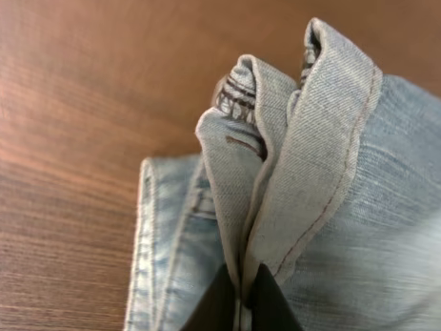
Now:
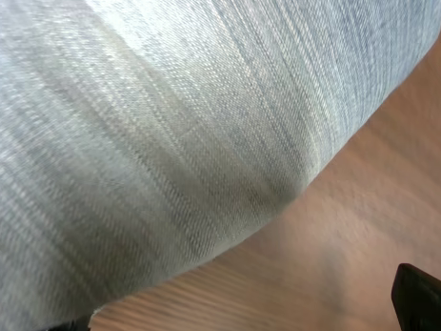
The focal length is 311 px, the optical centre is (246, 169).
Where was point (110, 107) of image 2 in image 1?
out of view
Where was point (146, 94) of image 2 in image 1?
out of view
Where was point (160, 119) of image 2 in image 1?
out of view
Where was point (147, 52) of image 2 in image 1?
out of view
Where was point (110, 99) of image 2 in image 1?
out of view
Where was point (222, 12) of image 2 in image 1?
out of view
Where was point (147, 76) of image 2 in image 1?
out of view
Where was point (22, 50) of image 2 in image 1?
out of view
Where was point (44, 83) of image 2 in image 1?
out of view
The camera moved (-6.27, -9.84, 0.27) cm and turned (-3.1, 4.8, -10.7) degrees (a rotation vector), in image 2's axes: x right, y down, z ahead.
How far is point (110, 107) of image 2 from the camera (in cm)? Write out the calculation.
Same point in image 1: out of view, so can't triangulate
Depth by eye: about 9.9 cm
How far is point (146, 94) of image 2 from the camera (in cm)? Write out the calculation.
Same point in image 1: out of view, so can't triangulate
Depth by eye: about 10.3 cm
